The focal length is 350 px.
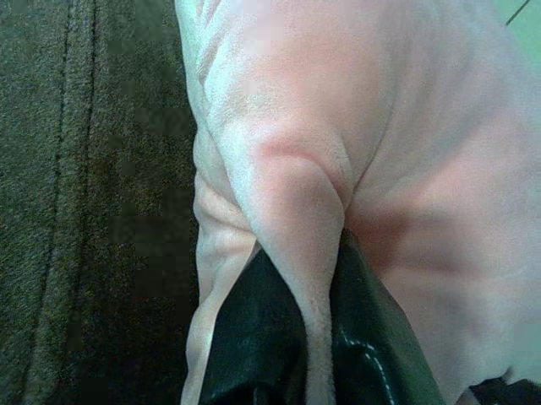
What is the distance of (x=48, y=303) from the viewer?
121 millimetres

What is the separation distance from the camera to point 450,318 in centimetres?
10.1

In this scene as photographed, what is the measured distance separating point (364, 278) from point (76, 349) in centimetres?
11.3

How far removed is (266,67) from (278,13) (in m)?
0.01

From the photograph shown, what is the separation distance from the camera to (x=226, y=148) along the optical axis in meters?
0.08

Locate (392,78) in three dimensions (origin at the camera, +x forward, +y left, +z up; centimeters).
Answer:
(8.9, -3.1, 3.2)

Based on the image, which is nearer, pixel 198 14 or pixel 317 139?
pixel 317 139

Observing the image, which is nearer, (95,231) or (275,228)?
(275,228)

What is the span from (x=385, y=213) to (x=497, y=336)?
4.7 cm

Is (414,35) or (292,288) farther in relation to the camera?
(414,35)

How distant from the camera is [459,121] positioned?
0.338 ft

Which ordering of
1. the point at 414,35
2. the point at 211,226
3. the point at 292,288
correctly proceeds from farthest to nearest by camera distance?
the point at 211,226
the point at 414,35
the point at 292,288

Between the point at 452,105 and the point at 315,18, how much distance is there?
50mm

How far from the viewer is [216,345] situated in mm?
59

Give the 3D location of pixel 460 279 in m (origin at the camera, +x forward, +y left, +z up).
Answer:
(0.102, -0.055, -0.023)

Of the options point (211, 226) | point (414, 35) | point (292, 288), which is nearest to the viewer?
point (292, 288)

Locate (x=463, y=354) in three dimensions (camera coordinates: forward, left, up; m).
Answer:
(0.101, -0.055, -0.044)

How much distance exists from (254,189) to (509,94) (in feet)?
0.31

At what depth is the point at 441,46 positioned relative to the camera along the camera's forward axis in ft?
0.33

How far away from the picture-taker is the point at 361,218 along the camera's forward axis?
101 millimetres

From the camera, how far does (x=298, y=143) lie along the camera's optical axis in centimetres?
7.0

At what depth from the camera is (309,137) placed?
71 millimetres
